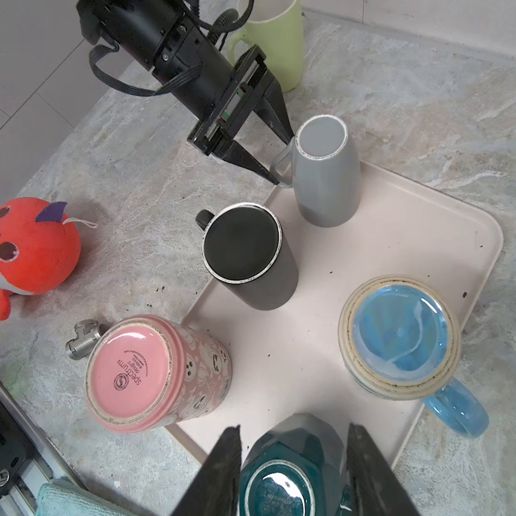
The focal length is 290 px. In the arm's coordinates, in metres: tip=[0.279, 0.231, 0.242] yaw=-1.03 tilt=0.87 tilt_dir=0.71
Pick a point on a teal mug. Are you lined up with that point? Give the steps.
Teal mug: at (287, 469)
Spot straight below the gripper: (332, 418)
Gap right in the image: about -0.023 m
Gap up in the image: about -0.025 m
Image right, in the arm's axes = (cos(yaw), sin(yaw)) = (cos(-1.03), sin(-1.03)) = (0.515, -0.857)
Image up, in the arm's axes = (-sin(yaw), cos(yaw)) = (0.857, 0.515)
Move = gap right * image right + gap up * image up = -0.023 * (0.515, -0.857) + (-0.025) * (0.857, 0.515) = (-0.033, 0.007) m
Goal = tip + move = (0.279, 0.231) + (-0.033, 0.007) = (0.246, 0.238) m
Length of the move = sqrt((-0.033)^2 + 0.007^2) = 0.034 m
Lined up (within 0.02 m)? 0.034 >= 0.02, so no
